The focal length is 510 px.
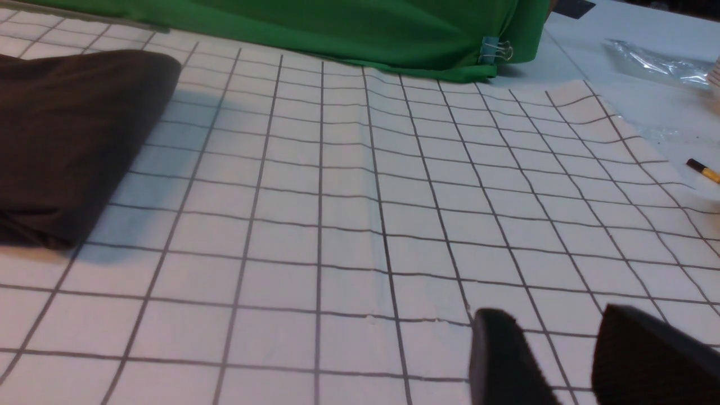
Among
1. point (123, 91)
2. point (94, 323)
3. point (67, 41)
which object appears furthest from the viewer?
point (67, 41)

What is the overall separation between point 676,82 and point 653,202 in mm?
384

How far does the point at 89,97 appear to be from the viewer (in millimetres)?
386

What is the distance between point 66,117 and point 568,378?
0.372 m

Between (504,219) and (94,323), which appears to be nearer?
(94,323)

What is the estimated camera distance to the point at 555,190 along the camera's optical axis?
1.467 feet

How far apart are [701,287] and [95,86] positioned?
0.475m

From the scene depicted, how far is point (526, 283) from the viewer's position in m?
0.341

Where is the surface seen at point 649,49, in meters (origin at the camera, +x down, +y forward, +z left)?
(-0.268, 0.846, -0.460)

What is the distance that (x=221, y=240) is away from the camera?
33.0cm

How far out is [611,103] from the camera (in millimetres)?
635

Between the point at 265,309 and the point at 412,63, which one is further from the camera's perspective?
the point at 412,63

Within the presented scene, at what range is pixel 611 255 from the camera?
380mm

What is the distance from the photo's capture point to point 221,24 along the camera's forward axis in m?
0.594

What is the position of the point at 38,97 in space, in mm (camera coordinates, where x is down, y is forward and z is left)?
(-86, 384, 249)

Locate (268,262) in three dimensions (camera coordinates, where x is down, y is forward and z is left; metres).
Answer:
(0.032, 0.320, 0.064)

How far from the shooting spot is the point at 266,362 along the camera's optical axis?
0.857 feet

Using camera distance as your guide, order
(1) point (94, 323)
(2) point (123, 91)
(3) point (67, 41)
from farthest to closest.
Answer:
(3) point (67, 41) → (2) point (123, 91) → (1) point (94, 323)

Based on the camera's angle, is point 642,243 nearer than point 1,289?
No

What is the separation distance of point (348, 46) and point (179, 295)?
0.407 meters

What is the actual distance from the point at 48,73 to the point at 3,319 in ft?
0.806

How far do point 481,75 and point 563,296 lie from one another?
14.28 inches

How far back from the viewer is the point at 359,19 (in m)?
0.587
